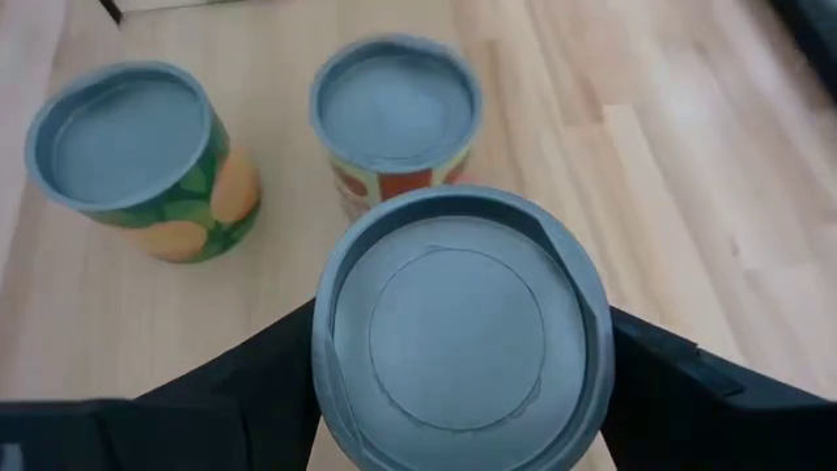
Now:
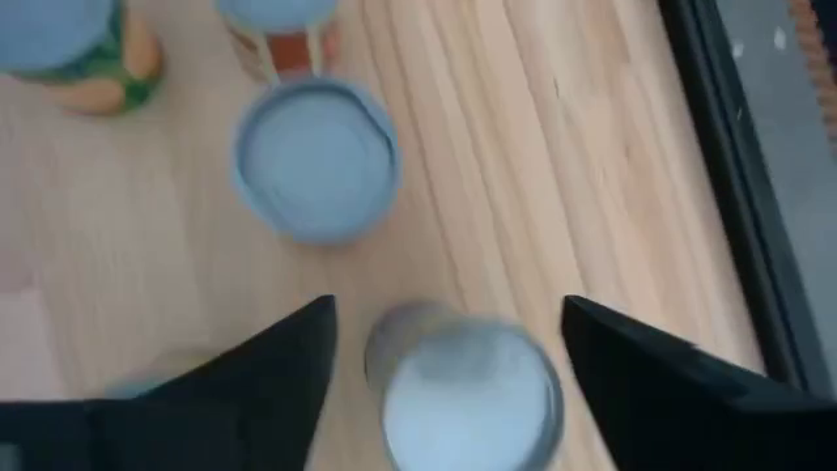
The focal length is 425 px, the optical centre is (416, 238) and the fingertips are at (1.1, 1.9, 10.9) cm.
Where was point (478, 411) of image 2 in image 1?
out of view
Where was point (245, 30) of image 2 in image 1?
[354, 170]
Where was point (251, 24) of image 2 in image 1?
[363, 163]
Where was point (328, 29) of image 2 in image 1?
[455, 168]
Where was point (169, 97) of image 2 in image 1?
[258, 242]
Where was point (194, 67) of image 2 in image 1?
[292, 211]
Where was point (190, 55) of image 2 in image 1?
[290, 198]
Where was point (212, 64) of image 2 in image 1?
[312, 209]
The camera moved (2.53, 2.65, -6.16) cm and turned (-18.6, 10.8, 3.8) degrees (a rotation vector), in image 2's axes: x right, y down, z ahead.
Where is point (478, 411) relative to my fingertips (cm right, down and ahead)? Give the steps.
Match in image 1: out of view, so can't triangulate
Estimated depth ≈ 16.0 cm
Right of the camera = (x − centre x) × depth / focal length = (478 − 416) × 16.0 / 425 = 2.3 cm
Down from the camera = (y − centre y) × depth / focal length = (411 − 238) × 16.0 / 425 = 6.5 cm
Offset = (right, down, depth) − fingertips = (2.3, 6.5, 16.0) − (1.1, 1.9, 10.9) = (1.2, 4.6, 5.1) cm
Between the fingers? no
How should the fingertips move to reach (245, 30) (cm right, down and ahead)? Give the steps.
Match in image 1: (354, 170)
Lens distortion: small, but the shift is too small to rely on once the turn is undone
Estimated depth ≈ 19.8 cm
Right of the camera ≈ -8.1 cm
Down from the camera ≈ -9.8 cm
Offset = (right, down, depth) − fingertips = (-8.1, -9.8, 19.8) − (1.1, 1.9, 10.9) = (-9.2, -11.7, 8.9) cm
Between the fingers? no
